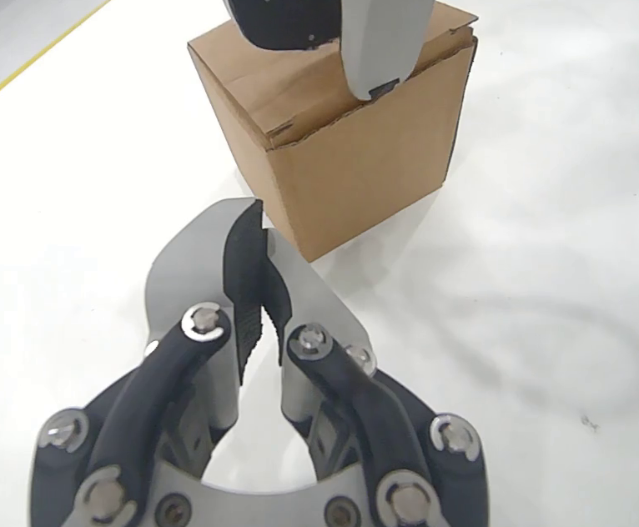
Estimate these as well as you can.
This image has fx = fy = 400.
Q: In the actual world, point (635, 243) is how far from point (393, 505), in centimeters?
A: About 17.6 centimeters.
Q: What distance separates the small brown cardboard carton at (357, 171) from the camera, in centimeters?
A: About 15.9 centimeters.
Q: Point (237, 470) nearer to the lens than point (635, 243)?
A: Yes.
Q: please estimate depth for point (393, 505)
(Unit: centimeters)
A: About 6.3 centimeters.
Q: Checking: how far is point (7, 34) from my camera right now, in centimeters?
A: About 164.6 centimeters.
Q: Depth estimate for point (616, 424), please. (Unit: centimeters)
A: About 15.2 centimeters.
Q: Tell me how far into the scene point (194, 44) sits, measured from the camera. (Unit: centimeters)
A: About 15.9 centimeters.
